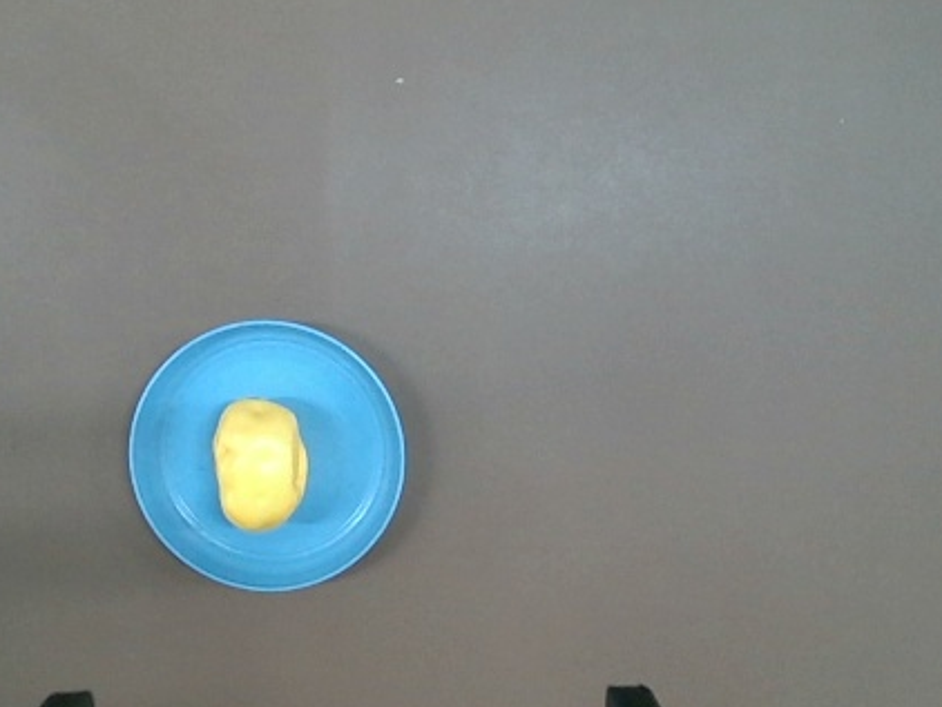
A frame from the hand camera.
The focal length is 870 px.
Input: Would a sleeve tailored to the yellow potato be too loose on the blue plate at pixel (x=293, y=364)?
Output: No.
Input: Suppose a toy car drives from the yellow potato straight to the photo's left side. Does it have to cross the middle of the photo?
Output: No.
